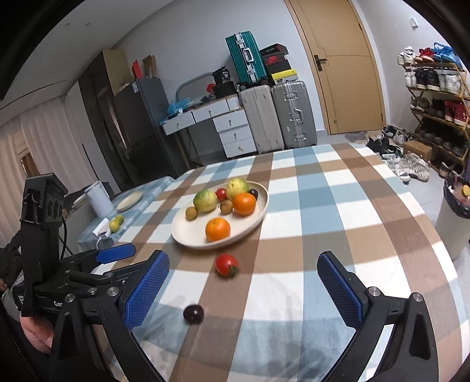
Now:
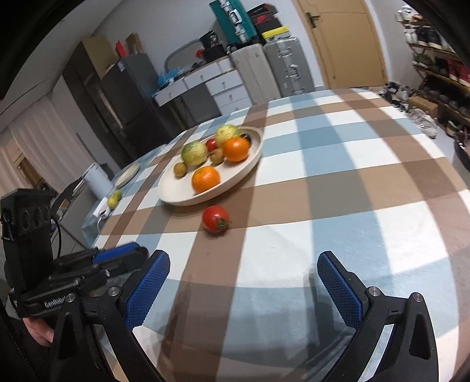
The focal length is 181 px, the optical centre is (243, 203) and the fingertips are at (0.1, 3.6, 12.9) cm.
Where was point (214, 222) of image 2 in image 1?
[227, 269]
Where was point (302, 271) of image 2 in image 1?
[295, 309]
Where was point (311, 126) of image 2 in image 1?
[310, 185]
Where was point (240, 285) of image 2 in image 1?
[246, 318]
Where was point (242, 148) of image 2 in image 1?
[250, 204]
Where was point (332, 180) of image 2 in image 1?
[323, 238]
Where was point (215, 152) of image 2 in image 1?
[226, 203]
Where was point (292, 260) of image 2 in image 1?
[287, 301]
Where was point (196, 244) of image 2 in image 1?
[208, 284]
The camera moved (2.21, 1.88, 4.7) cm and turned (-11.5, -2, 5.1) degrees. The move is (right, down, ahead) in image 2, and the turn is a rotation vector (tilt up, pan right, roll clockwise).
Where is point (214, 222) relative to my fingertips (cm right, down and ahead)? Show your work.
In image 1: (227, 269)
Lens distortion: small
Without the rotation = (227, 269) rotated by (11.5, 2, -5.1) degrees = (238, 231)
Shift in x = 238 - 214 = 24 px
Pixels from centre = 238 - 243 = -5 px
Depth = (focal length * move right - pixels from centre * move ahead) / shift = (181 * 2.21 - (-5) * 4.7) / 24 = (400.01 - (-23.5)) / 24 = 423.51 / 24 = 17.6 cm
Right of the camera = (x - centre x) * depth / focal length = (214 - 243) * 17.6 / 181 = -2.8 cm
Down from the camera = (y - centre y) * depth / focal length = (222 - 203) * 17.6 / 181 = 1.8 cm
From the fingertips = (right, down, depth) - fingertips = (-2.8, 1.8, 17.6) - (0.1, 3.6, 12.9) = (-2.9, -1.8, 4.7) cm
Between the fingers? no
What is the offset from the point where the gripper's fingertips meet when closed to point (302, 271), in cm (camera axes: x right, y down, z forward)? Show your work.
In image 1: (295, 309)
Lens distortion: too large to triangulate
Estimated depth: about 13.2 cm
Right of the camera: about 4.7 cm
Down from the camera: about 5.4 cm
From the fingertips = (right, down, depth) - fingertips = (4.7, 5.4, 13.2) - (0.1, 3.6, 12.9) = (4.6, 1.8, 0.3) cm
Between the fingers? maybe
